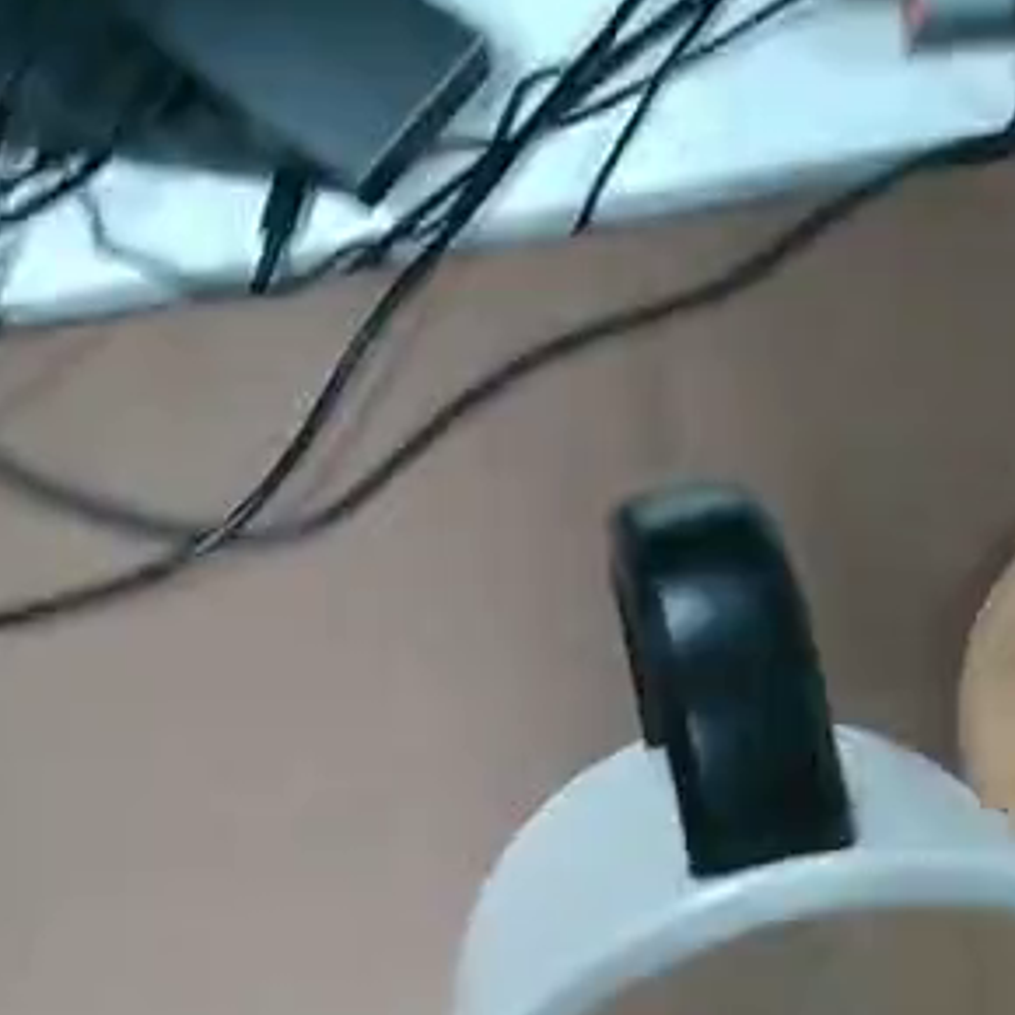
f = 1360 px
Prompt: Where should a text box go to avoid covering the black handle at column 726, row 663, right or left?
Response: left

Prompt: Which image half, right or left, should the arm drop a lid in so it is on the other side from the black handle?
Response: left

